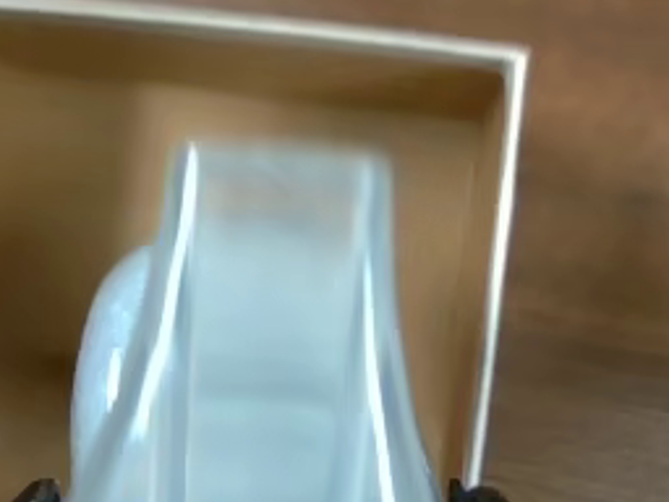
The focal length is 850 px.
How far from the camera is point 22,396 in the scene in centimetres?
33.0

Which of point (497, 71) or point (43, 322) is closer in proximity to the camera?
point (497, 71)

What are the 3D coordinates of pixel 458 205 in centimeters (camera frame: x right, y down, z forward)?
(4.6, -1.7, 31.9)

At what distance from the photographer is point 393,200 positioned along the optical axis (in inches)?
12.62

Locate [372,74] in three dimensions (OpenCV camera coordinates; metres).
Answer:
(0.011, -0.054, 0.258)

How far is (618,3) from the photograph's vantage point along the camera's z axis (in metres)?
0.315

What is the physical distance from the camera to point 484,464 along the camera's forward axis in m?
0.319

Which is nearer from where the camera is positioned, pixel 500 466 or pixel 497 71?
pixel 497 71

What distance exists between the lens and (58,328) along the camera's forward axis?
0.329 m

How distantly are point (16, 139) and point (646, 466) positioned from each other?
0.266 m

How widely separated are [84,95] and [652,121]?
215 millimetres

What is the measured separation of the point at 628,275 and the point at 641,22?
0.305 feet

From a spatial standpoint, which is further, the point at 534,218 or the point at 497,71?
the point at 534,218

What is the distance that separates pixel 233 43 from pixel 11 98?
12.6 cm

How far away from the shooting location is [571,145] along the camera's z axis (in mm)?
316

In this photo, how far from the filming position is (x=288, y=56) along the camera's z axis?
248mm

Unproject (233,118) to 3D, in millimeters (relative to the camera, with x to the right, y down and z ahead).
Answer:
(-39, -51, 324)

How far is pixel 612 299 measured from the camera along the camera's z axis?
0.315 meters

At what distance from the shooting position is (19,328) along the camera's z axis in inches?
12.99

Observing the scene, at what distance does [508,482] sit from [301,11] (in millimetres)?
192

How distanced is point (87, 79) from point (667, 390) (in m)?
0.246
